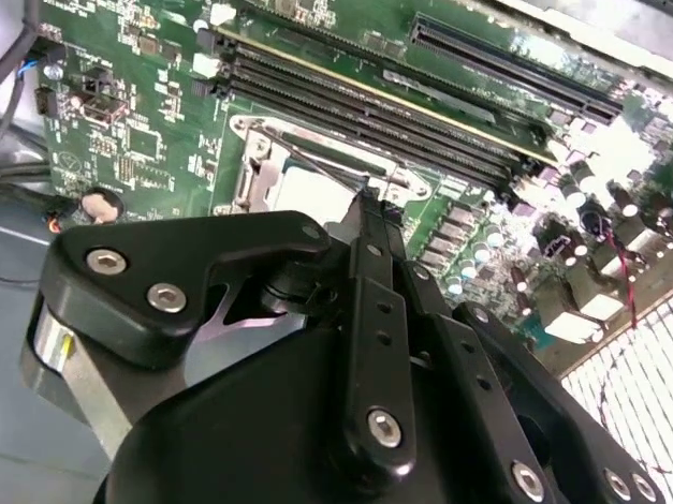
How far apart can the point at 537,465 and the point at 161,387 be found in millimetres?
62

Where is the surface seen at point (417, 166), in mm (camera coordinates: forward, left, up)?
(205, -39, 41)

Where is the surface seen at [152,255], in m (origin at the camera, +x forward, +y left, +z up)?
(0.079, 0.034, -0.001)

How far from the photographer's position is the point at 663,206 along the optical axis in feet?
0.63

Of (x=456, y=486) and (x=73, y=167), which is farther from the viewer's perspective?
(x=73, y=167)

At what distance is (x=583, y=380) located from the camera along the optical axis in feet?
0.74

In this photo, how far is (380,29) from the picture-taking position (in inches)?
6.56

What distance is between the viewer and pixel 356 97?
18.5 cm

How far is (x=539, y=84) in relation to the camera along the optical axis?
16.4cm

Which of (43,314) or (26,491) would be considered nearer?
(43,314)

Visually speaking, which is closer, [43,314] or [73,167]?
[43,314]

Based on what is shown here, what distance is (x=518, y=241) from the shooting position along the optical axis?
227mm

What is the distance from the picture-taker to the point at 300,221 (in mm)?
114

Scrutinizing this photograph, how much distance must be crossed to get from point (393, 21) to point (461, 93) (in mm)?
40

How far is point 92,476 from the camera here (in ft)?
0.62

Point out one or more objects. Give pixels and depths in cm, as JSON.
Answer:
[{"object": "cpu", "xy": [312, 192], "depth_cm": 21.2}]

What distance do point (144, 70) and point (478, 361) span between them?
0.19 meters

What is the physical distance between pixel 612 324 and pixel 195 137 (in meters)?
0.23
